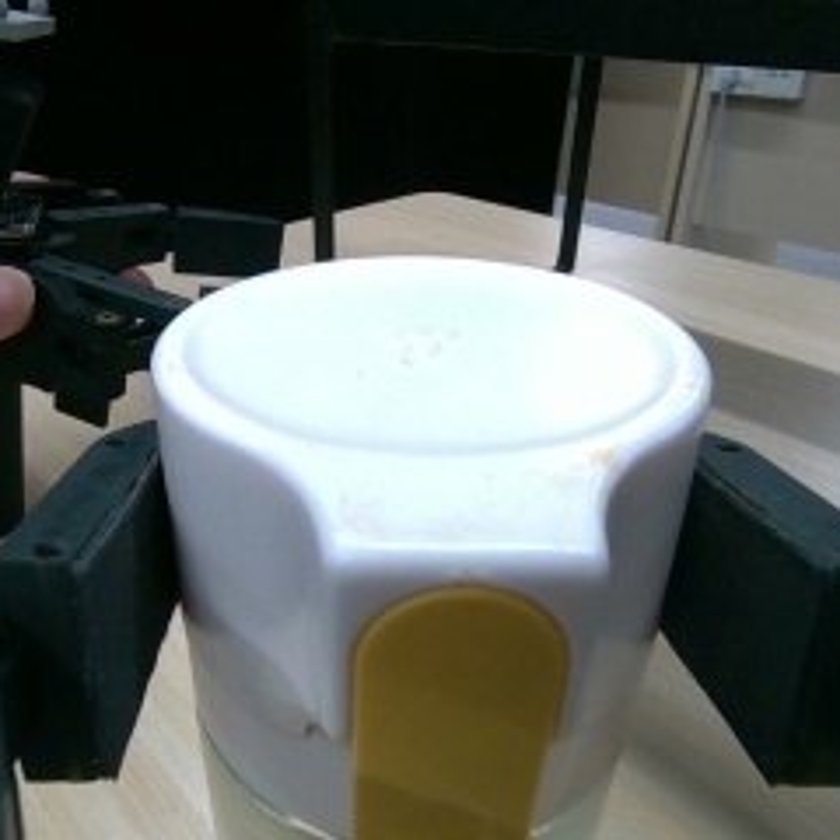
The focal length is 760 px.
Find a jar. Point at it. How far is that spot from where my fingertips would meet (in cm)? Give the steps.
Where the fingertips would meet: at (401, 478), depth ≈ 11.2 cm
Jar: at (435, 456), depth ≈ 6.9 cm
Ahead = object depth - fingertip depth = 6.9 - 11.2 = -4.3 cm
Right of the fingertips ≈ 0.0 cm
Down from the fingertips ≈ -0.5 cm
Total distance = √(ahead² + right² + down²) = √((-4.3)² + 0.0² + (-0.5)²) = 4.3 cm
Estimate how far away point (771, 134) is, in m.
1.239
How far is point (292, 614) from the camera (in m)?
0.072
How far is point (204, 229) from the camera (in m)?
0.344
